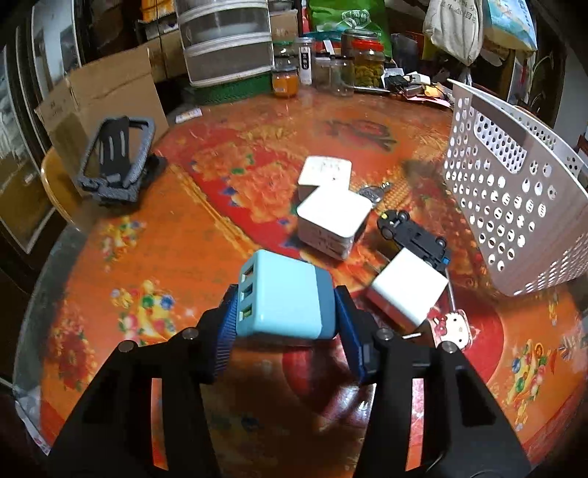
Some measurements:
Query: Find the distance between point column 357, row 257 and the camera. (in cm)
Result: 18.0 cm
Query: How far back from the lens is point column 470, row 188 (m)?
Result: 0.159 m
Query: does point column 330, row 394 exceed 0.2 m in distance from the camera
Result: Nope
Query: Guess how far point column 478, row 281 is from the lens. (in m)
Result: 0.147 m
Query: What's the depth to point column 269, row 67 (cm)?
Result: 49.4 cm
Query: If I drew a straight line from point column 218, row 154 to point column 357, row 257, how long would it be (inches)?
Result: 9.7 in
